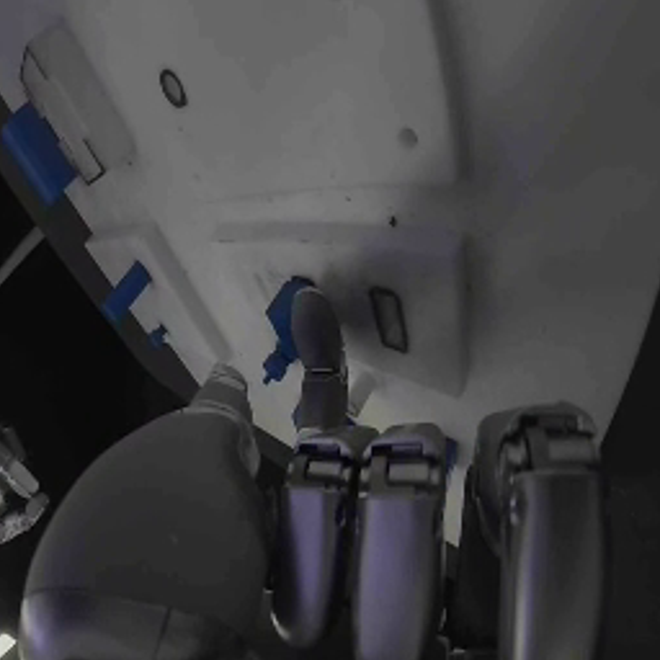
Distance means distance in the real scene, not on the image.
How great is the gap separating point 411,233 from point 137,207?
0.181 m

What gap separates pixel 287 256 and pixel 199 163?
4.6cm

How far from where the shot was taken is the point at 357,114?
0.085 metres

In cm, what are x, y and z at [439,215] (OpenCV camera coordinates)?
(3.2, -2.7, 10.0)

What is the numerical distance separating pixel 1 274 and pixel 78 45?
1058 mm

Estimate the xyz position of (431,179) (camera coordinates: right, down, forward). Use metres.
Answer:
(0.026, -0.030, 0.085)

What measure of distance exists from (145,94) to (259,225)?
0.214ft

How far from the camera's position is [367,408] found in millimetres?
198

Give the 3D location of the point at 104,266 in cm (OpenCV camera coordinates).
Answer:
(-20.6, -5.3, 28.3)

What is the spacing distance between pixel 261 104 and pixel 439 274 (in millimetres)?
65

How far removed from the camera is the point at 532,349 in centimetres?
10.5

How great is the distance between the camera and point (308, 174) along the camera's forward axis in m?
0.106

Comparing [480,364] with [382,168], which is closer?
[382,168]

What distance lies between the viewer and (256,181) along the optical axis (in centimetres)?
12.0

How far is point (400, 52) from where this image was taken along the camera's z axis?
69 mm

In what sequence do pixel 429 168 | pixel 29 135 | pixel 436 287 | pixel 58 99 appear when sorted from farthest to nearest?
pixel 29 135
pixel 58 99
pixel 436 287
pixel 429 168

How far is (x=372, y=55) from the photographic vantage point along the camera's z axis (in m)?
0.073

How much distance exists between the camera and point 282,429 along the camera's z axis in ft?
1.076

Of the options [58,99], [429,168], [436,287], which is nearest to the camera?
[429,168]

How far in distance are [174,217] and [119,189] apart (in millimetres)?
56

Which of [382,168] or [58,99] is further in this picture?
[58,99]

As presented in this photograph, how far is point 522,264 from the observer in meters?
0.092

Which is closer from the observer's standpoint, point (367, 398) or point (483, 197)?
point (483, 197)
